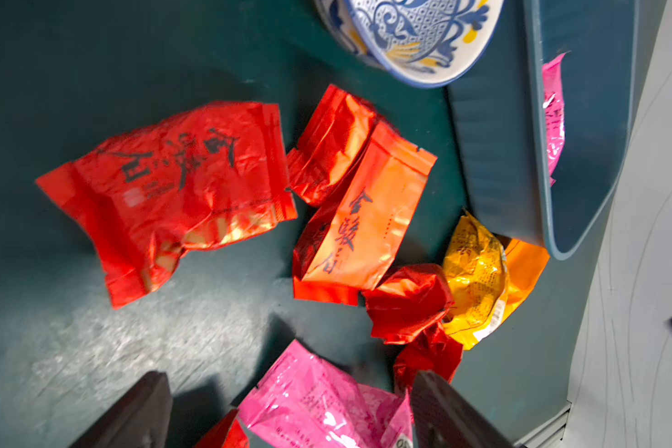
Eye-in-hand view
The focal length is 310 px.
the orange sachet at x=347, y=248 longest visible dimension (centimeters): 8.6
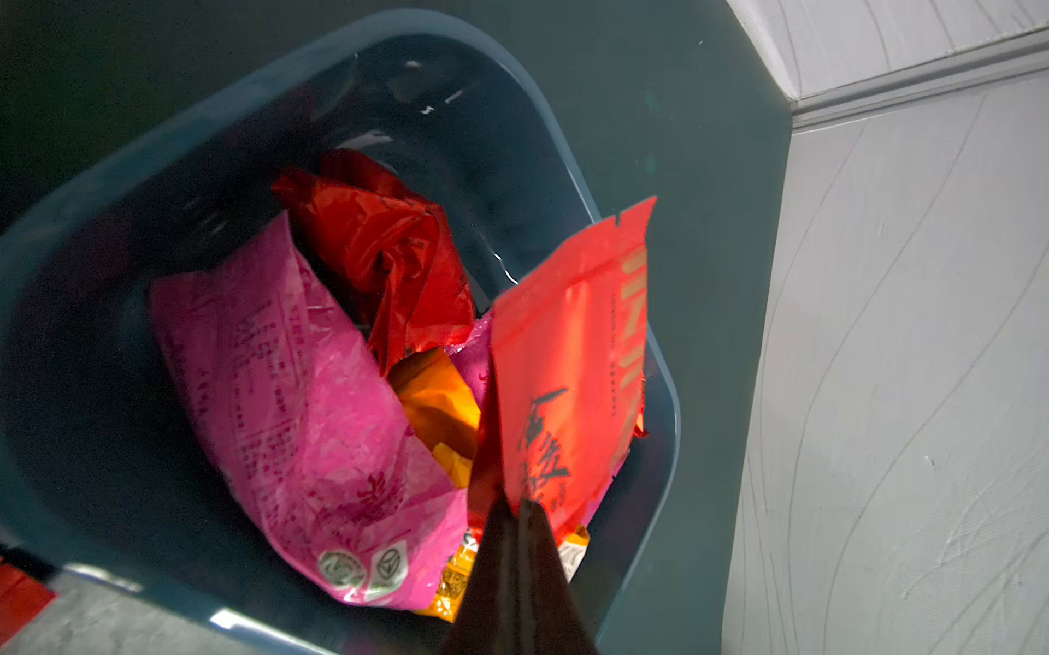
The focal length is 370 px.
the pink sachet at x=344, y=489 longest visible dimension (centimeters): 11.6
